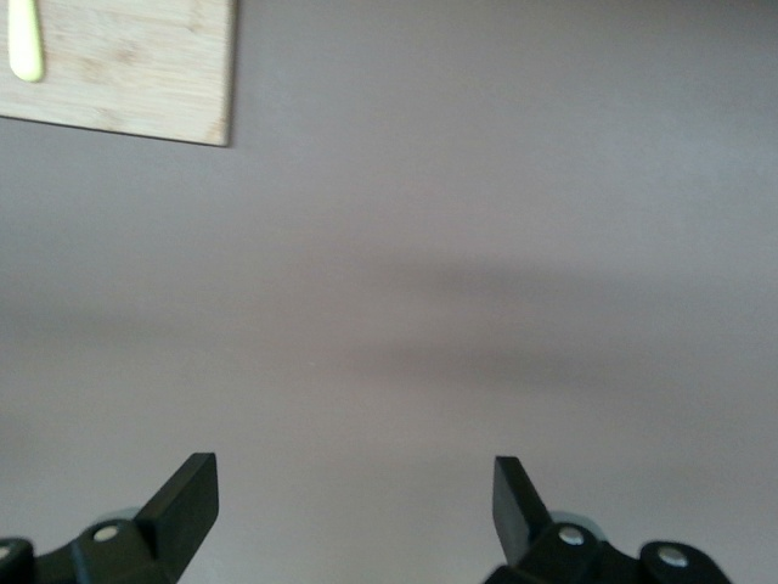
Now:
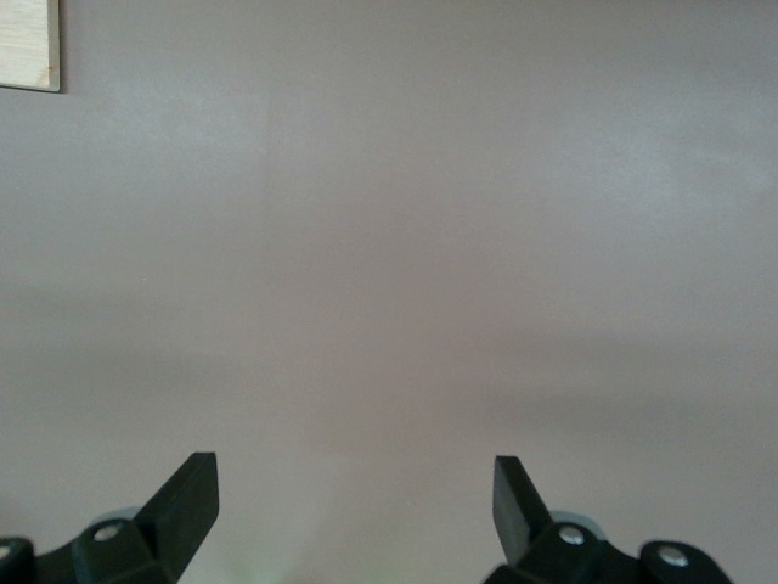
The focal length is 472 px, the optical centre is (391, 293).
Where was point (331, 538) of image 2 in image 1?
out of view
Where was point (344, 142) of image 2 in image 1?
[561, 215]
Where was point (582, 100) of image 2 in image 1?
out of view
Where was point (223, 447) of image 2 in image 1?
[387, 538]
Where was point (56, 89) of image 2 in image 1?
[225, 143]
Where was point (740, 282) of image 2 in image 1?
out of view
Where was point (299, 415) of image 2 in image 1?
[476, 504]
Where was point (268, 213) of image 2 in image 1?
[465, 291]
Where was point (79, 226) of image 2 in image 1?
[238, 303]
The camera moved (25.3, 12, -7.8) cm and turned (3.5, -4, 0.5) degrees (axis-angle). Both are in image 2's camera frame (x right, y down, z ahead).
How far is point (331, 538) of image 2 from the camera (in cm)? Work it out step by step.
Same point in image 1: out of view, so can't triangulate
Estimated depth: about 62.7 cm
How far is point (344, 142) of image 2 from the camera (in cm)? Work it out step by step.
Same point in image 1: (561, 215)
Lens distortion: small
Without the rotation = (561, 215) rotated by (-3.5, 4, -0.5) degrees = (597, 241)
Parallax in x = 597 - 344 = 253 px
Pixels from centre = 597 - 391 = 206 px
Depth = (focal length * move right - pixels from centre * move ahead) / parallax = (472 * 25.3 - 206 * (-7.8)) / 253 = (11941.6 - (-1606.8)) / 253 = 13548.4 / 253 = 53.6 cm
